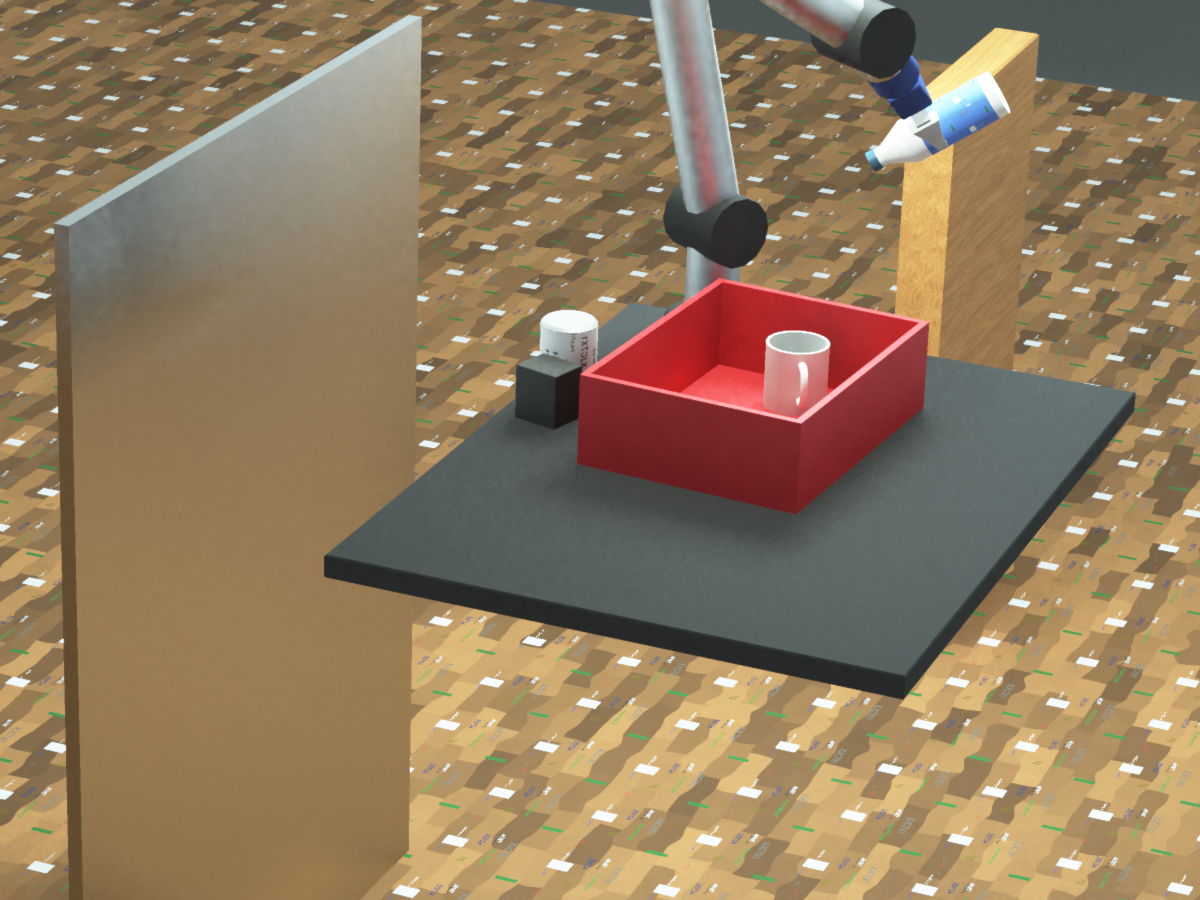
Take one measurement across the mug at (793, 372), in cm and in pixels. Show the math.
True size ≈ 8.0 cm
Opposite edges: (765, 371), (827, 375)
Size in pixels = √((827 − 765)² + (375 − 371)²) = 62 px
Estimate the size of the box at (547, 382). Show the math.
True size ≈ 9.3 cm
Opposite edges: (545, 426), (549, 355)
Size in pixels = √((549 − 545)² + (426 − 355)²) = 71 px
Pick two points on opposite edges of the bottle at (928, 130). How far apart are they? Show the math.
True size ≈ 20.5 cm
Opposite edges: (870, 162), (1000, 91)
Size in pixels = √((1000 − 870)² + (162 − 91)²) = 148 px
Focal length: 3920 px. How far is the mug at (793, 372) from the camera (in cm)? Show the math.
Depth = focal length × true size / size in pixels = 3920 × 8.0 / 62 = 505.8 cm
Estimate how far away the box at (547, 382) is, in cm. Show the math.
Depth = focal length × true size / size in pixels = 3920 × 9.3 / 71 = 513.5 cm
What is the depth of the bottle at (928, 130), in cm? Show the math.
Depth = focal length × true size / size in pixels = 3920 × 20.5 / 148 = 543.0 cm
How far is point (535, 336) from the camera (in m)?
7.89
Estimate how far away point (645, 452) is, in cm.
483.3
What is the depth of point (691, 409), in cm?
478.1
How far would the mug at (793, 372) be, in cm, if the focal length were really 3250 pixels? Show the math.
Depth = focal length × true size / size in pixels = 3250 × 8.0 / 62 = 419.4 cm
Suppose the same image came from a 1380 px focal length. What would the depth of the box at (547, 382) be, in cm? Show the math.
Depth = focal length × true size / size in pixels = 1380 × 9.3 / 71 = 180.8 cm
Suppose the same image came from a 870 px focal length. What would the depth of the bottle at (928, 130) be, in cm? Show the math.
Depth = focal length × true size / size in pixels = 870 × 20.5 / 148 = 120.5 cm
